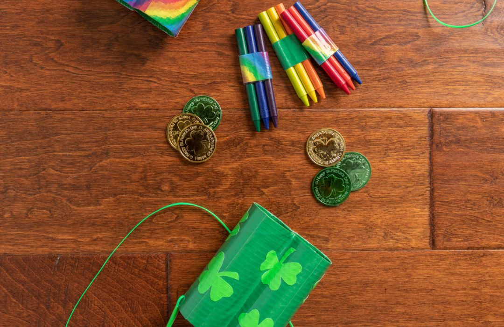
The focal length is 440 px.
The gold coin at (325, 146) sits 38.6cm from the camera.
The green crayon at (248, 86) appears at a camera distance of 37.8cm.
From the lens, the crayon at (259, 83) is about 37.8cm away.
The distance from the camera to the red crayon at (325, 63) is 38.0cm.
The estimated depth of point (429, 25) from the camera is 39.2cm.
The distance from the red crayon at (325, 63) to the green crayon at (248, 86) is 7.0cm.
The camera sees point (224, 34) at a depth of 38.4cm.
